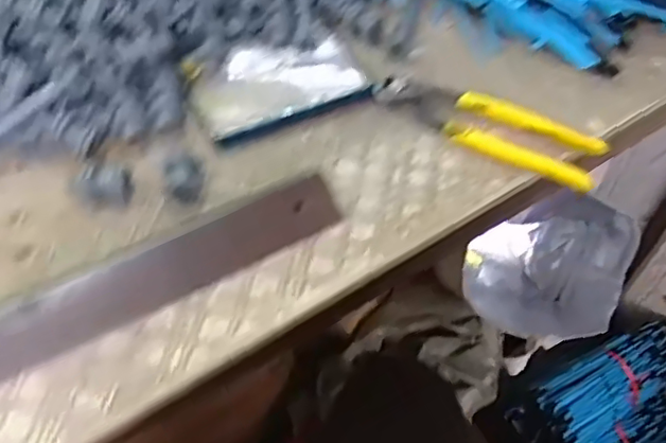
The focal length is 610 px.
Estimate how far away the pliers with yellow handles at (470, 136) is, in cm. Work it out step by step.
Edge pixels: (372, 88), (593, 180)
Real span across the line of sight ≈ 17.3 cm
Span in pixels = √((593 - 372)² + (180 - 88)²) = 239 px
Distance = focal length · real span / span in pixels = 610 · 17.3 / 239 = 44.2 cm
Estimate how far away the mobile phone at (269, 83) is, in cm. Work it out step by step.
Edge pixels: (192, 109), (349, 54)
Real span across the line of sight ≈ 12.4 cm
Span in pixels = √((349 - 192)² + (109 - 54)²) = 166 px
Distance = focal length · real span / span in pixels = 610 · 12.4 / 166 = 45.6 cm
